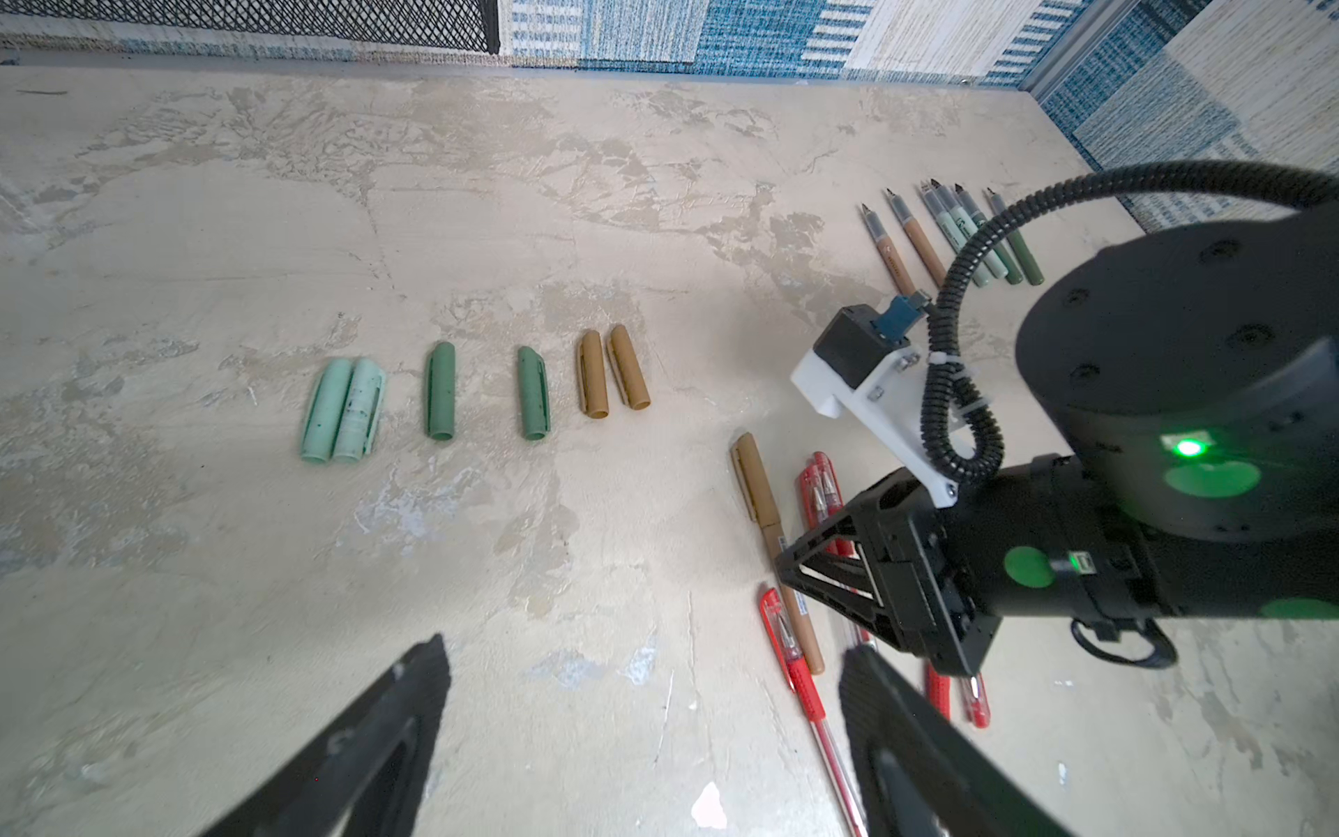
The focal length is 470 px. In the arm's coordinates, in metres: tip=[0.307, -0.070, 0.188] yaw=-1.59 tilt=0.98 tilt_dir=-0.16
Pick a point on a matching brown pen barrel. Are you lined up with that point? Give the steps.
Matching brown pen barrel: pixel (760, 501)
Going straight down, the gripper lands at: (569, 677)
Gap right in the image ≈ 0.116 m
Gap up in the image ≈ 0.092 m
Image right, in the arm's axes = (cos(yaw), sin(yaw)) = (cos(-1.59), sin(-1.59)) = (-0.019, -1.000)
Image up, in the arm's axes = (-sin(yaw), cos(yaw)) = (1.000, -0.019)
Move = gap right × image right + gap up × image up = 0.116 × (-0.019, -1.000) + 0.092 × (1.000, -0.019) = (0.090, -0.118) m
Target = tip + move = (0.307, -0.070) + (0.090, -0.118) = (0.397, -0.188) m
Distance to move = √(0.090² + (-0.118)²) = 0.148 m
Lined up (within 0.02 m)? 0.148 ≥ 0.02, so no
